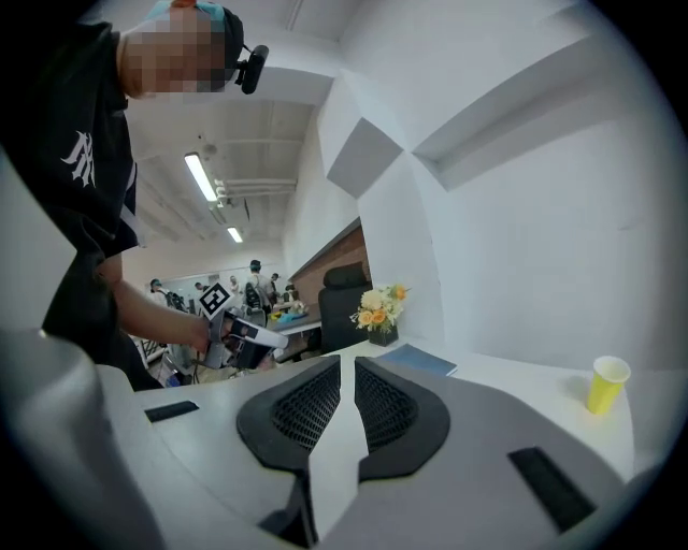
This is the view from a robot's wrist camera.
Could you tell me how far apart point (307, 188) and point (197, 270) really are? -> 5.05 m
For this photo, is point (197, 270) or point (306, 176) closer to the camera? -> point (306, 176)
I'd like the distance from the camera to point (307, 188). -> 1.88 m
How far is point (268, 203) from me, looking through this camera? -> 3.36 m
